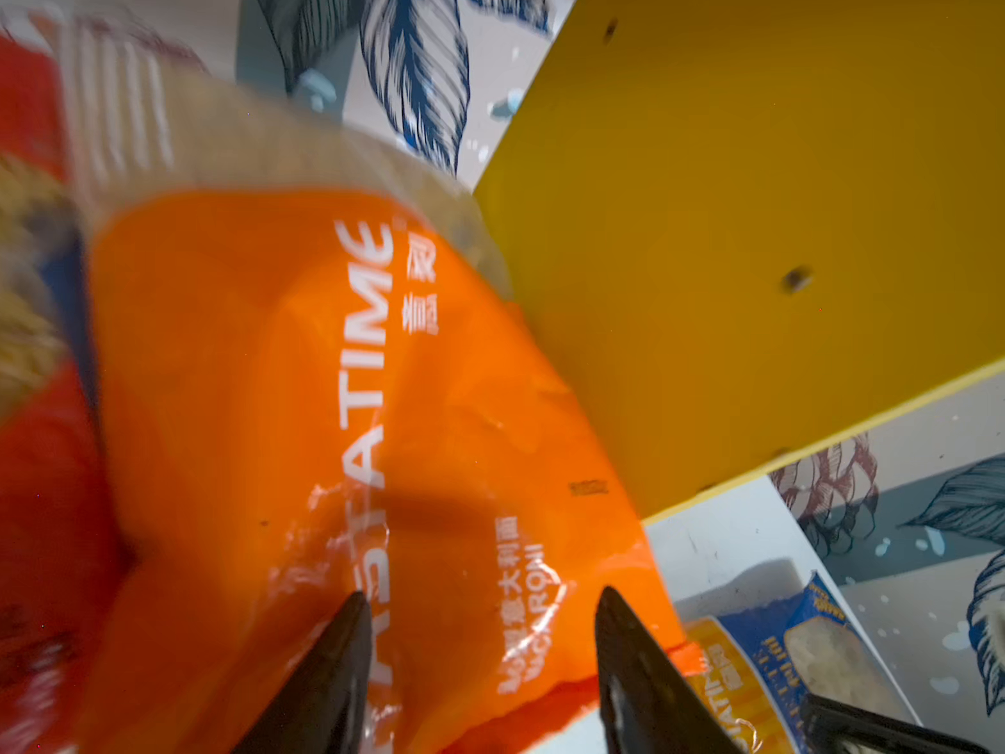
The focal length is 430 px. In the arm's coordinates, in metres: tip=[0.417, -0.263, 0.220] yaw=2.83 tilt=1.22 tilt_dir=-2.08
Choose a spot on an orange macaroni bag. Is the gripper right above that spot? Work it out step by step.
Orange macaroni bag: at (335, 384)
Spot straight below the gripper: (434, 631)
Error right in the image ≈ -0.041 m
Error up in the image ≈ 0.042 m
Image right, in the arm's axes = (cos(yaw), sin(yaw)) = (cos(2.83), sin(2.83)) = (-0.952, 0.307)
Image up, in the arm's axes = (-sin(yaw), cos(yaw)) = (-0.307, -0.952)
Move = error right * image right + error up * image up = -0.041 * (-0.952, 0.307) + 0.042 * (-0.307, -0.952) = (0.026, -0.053) m
Target = tip + move = (0.417, -0.263) + (0.026, -0.053) = (0.443, -0.316) m
Length of the move = sqrt(0.026^2 + (-0.053)^2) = 0.059 m
Lined up (within 0.02 m)? 0.059 >= 0.02, so no
